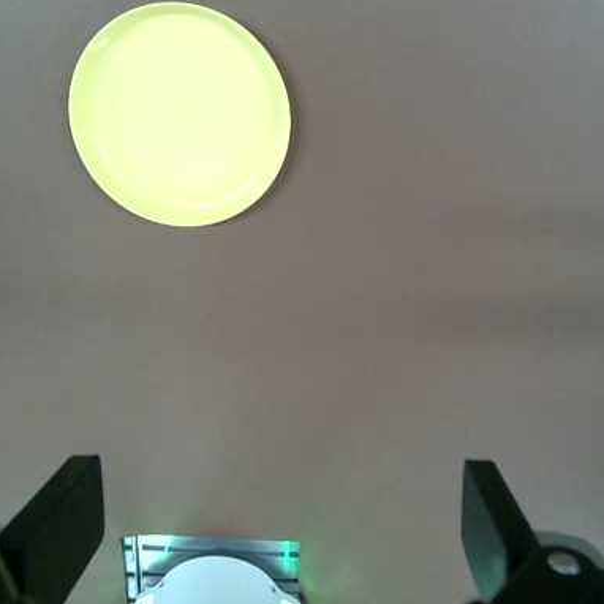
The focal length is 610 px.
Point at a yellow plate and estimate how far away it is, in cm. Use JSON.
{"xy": [179, 111], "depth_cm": 52.5}
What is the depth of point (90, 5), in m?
0.50
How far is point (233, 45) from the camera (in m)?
0.51
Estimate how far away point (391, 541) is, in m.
0.68
